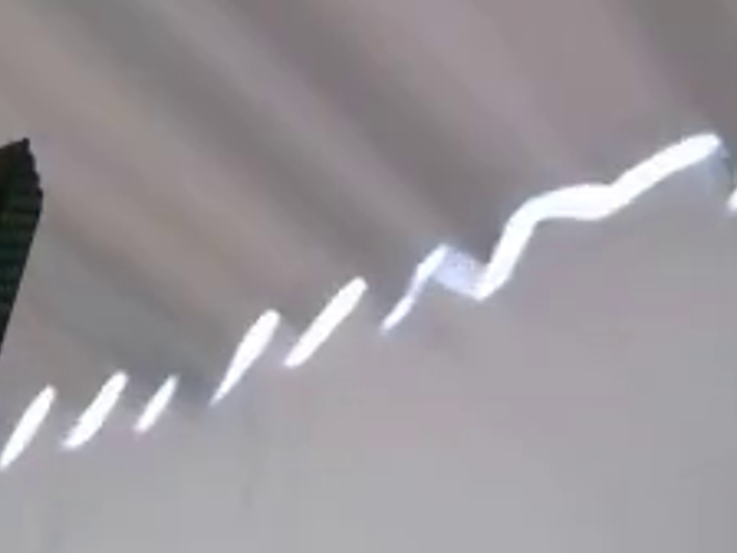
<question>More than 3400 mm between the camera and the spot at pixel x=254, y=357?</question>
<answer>No.</answer>
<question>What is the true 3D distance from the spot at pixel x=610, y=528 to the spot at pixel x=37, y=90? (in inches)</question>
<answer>34.3</answer>
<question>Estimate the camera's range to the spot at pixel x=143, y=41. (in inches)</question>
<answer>49.7</answer>
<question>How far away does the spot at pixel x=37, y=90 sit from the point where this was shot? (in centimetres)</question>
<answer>132.6</answer>
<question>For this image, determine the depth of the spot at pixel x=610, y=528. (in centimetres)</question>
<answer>122.1</answer>
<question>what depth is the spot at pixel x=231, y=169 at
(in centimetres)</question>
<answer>143.3</answer>
